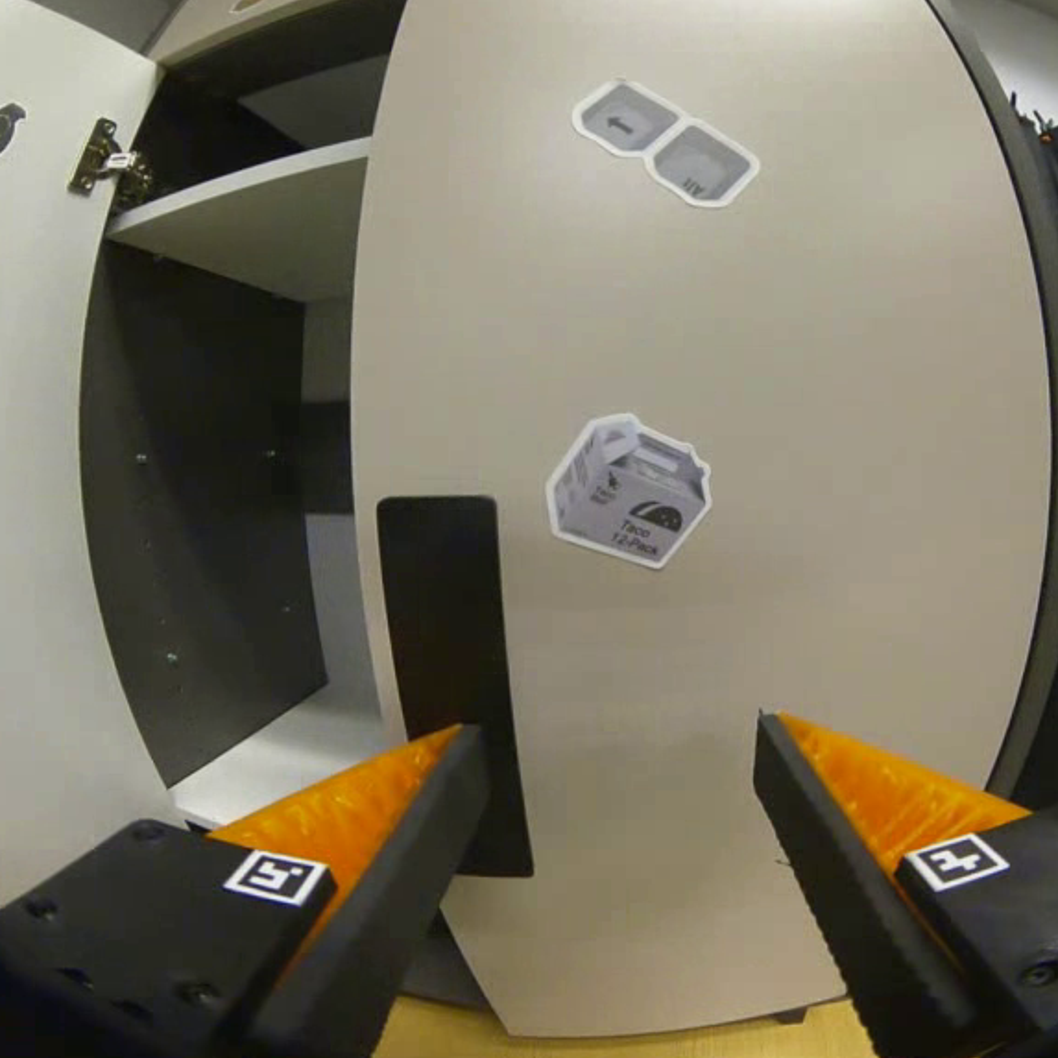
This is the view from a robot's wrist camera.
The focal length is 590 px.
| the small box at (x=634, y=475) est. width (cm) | 4 |
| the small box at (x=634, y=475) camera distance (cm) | 17 |
